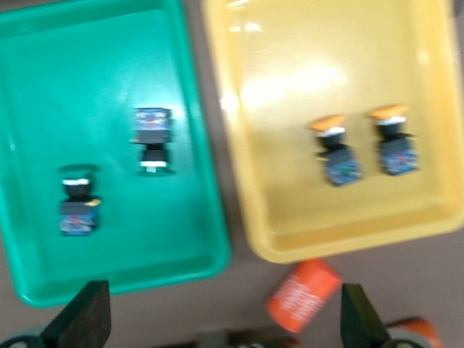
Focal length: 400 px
The sideways correction needed to align the end effector with the green tray at (x=9, y=107) is 27.6cm left.
The sideways correction needed to align the end effector with the yellow tray at (x=436, y=26) is 21.8cm right.
The axial distance from the jaws to the green tray at (x=9, y=107) is 31.2cm.
Only counting the approach direction, the yellow tray at (x=436, y=26) is forward of the fingertip plane by 29.7cm.
